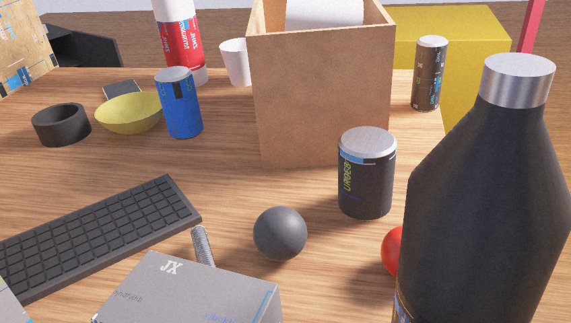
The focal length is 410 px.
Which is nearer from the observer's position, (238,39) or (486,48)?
(238,39)

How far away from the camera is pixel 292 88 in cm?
59.4

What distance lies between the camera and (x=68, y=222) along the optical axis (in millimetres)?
580

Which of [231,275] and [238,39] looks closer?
[231,275]

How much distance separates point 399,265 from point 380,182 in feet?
0.811

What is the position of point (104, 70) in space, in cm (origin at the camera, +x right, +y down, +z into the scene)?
(-48.5, -24.2, 110.5)

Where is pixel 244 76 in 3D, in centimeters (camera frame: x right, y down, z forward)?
(-9.2, -19.3, 93.4)

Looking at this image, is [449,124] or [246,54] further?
[449,124]

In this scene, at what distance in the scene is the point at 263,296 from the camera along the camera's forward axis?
0.269 metres

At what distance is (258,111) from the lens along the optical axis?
24.22 inches

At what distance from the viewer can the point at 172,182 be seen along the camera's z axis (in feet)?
2.110

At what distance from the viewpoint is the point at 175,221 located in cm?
56.5

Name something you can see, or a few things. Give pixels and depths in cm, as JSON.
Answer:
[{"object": "can", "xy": [366, 172], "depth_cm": 50.8}, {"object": "bowl", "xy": [130, 112], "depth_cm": 85.9}, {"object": "keyboard", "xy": [93, 238], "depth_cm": 54.9}, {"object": "ball", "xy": [279, 233], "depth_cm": 47.3}]

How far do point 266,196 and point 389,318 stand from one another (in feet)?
0.837

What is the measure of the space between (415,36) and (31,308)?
1.767 m

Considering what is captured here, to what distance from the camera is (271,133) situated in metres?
0.637

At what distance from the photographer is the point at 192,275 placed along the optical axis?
0.944 feet

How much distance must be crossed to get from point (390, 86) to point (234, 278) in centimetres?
40.7
